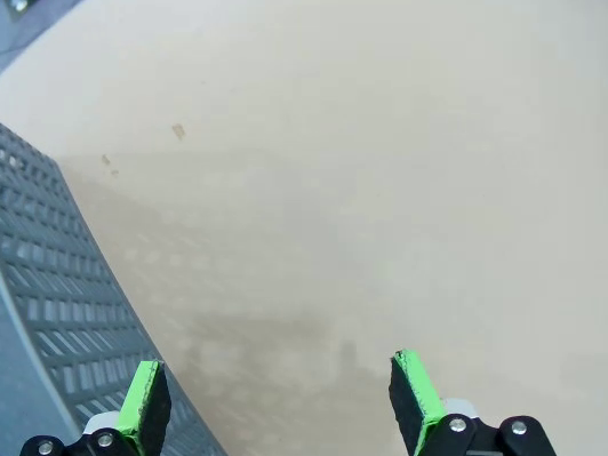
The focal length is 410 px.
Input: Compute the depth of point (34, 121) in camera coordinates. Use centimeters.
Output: 28.9 centimetres.
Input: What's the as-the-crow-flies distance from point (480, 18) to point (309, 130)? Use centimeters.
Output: 16.6 centimetres.
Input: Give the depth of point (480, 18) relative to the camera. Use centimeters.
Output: 27.4 centimetres.
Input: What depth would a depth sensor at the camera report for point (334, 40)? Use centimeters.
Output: 27.8 centimetres.
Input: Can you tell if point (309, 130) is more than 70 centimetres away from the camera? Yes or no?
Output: No.
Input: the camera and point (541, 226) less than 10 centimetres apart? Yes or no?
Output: No.
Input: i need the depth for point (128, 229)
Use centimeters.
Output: 26.7 centimetres.
